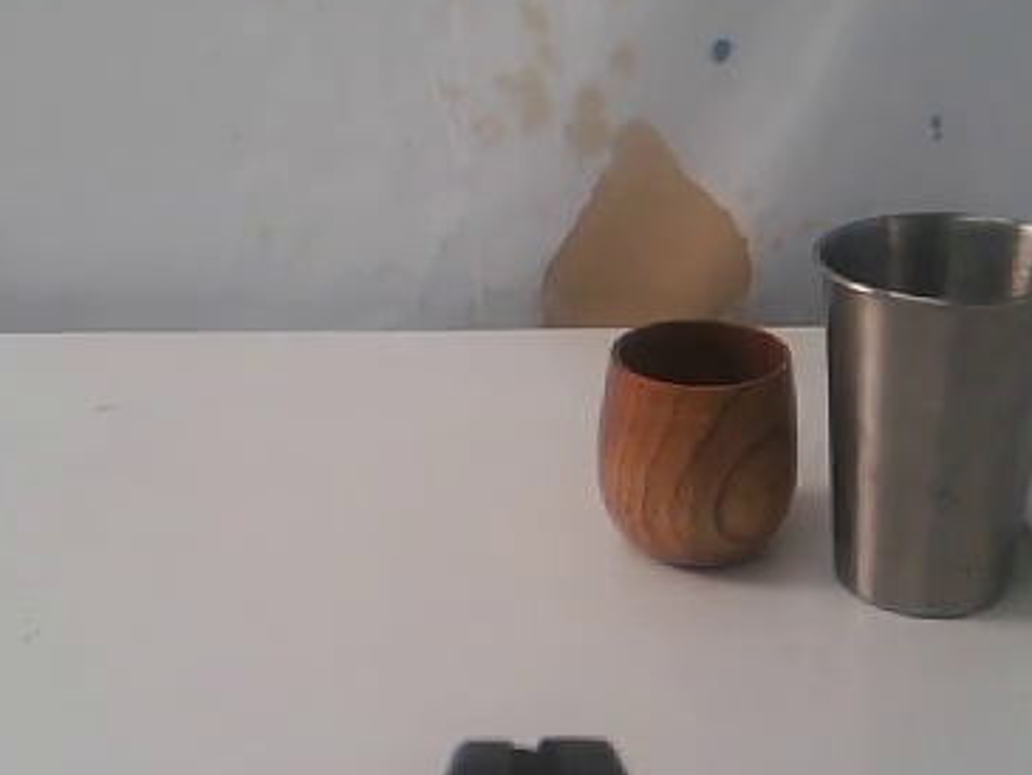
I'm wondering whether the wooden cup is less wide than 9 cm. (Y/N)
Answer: Y
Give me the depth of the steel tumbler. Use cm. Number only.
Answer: 43.3
